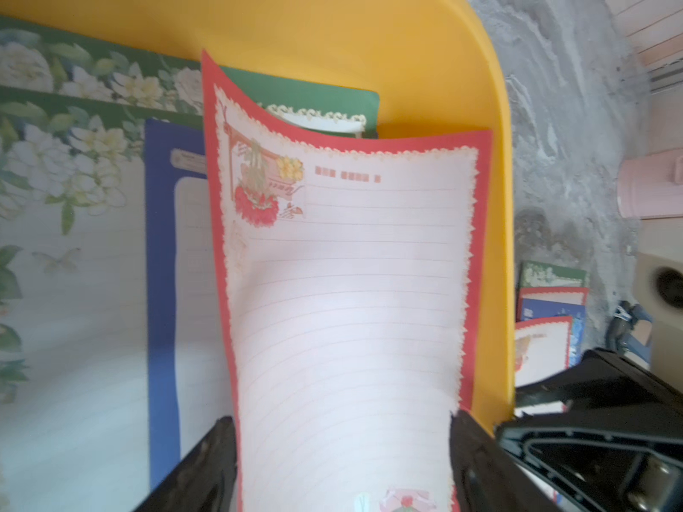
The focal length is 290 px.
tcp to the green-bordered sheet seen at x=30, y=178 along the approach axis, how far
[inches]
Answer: 1.4
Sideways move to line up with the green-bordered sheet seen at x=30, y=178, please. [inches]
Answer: left: 4.1
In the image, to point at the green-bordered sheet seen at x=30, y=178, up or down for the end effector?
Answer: up
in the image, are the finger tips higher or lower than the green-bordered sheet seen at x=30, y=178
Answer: lower
